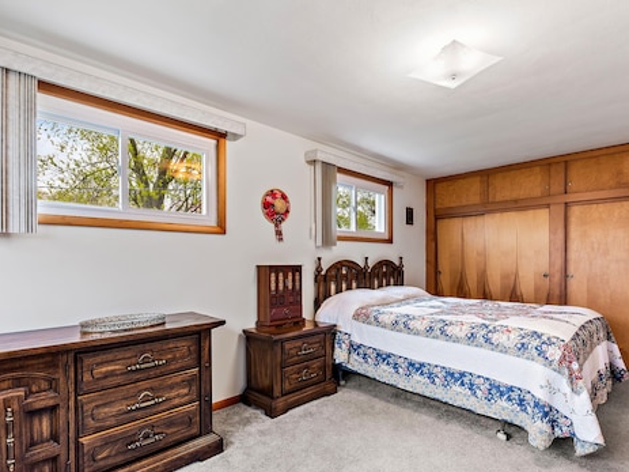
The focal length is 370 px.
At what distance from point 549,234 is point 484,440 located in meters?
2.87

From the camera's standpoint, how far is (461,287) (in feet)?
16.5

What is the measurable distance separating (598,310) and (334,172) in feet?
10.7

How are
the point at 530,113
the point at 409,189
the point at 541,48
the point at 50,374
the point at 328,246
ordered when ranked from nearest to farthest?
the point at 50,374
the point at 541,48
the point at 530,113
the point at 328,246
the point at 409,189

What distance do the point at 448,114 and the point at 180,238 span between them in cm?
238

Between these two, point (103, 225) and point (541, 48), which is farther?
point (103, 225)

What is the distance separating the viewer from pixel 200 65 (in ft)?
7.98

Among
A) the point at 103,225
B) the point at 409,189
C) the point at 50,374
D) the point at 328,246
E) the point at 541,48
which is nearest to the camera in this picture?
the point at 50,374

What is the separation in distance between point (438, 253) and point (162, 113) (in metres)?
4.05

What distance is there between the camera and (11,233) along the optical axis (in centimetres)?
215

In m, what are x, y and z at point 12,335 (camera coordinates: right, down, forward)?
(-1.57, 0.53, 2.01)

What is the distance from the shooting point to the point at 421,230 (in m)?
5.36

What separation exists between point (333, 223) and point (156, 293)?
182 centimetres

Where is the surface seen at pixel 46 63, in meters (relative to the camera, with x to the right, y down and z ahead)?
(-1.49, -0.95, 2.23)

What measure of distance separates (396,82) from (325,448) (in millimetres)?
2446

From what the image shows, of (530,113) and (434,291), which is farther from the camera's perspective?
(434,291)

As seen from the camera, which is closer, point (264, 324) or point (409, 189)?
point (264, 324)

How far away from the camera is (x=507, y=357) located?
7.64ft

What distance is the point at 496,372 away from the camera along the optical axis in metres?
2.37

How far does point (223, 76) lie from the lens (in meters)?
2.56

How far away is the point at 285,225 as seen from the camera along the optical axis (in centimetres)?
355

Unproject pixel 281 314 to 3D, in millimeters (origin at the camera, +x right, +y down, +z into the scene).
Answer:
(-276, 700, 3234)

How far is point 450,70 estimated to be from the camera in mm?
2148
